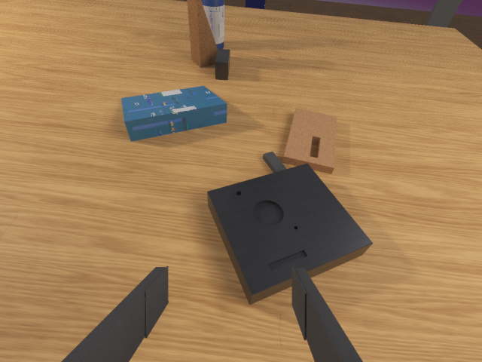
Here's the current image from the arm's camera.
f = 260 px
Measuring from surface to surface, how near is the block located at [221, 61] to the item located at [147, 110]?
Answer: 3.5 cm
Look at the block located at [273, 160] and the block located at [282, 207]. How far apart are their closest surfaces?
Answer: 1.5 cm
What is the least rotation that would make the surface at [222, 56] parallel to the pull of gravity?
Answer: 90°
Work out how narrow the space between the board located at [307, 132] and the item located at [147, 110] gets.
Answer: 10.9 cm
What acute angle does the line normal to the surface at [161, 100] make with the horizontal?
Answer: 74°
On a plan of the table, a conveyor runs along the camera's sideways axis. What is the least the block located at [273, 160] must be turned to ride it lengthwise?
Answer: 65°
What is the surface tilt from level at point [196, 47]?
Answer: 90°
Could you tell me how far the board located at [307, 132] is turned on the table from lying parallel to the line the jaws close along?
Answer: 75°
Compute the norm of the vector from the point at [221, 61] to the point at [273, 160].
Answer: 26.7 cm
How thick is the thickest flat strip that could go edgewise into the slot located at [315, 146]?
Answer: 1.3 cm
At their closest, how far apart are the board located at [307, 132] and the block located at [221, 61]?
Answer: 16.9 cm
